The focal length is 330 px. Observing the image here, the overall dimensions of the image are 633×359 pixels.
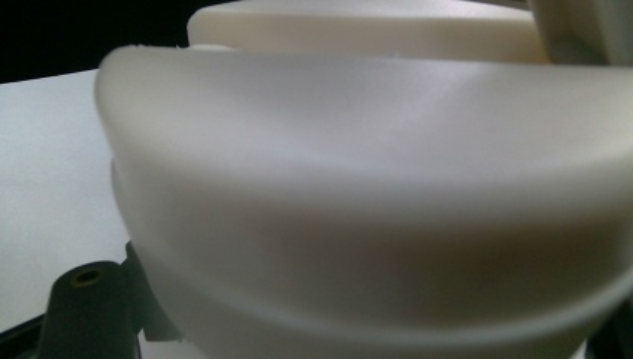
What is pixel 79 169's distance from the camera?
0.708 feet

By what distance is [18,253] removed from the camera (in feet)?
0.518

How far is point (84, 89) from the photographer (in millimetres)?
328

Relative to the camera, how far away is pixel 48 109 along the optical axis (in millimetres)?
287

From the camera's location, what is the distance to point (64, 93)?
317mm

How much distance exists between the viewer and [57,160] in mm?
224

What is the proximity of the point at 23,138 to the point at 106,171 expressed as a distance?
0.094 metres

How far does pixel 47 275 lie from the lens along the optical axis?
148 millimetres

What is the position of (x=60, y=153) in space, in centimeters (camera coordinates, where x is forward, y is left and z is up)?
(23.1, 18.3, 1.8)

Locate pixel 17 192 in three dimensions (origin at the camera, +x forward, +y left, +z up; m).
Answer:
(0.195, 0.181, -0.008)

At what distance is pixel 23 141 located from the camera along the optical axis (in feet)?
0.793

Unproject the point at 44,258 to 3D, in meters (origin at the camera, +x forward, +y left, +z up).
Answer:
(0.156, 0.131, -0.038)

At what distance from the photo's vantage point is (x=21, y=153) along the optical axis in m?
0.229
